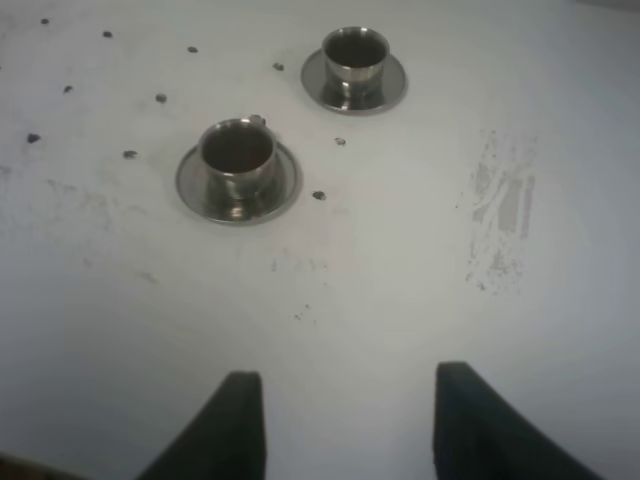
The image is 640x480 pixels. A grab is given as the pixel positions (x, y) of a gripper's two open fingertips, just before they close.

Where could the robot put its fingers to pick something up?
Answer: [[310, 71], [397, 77]]

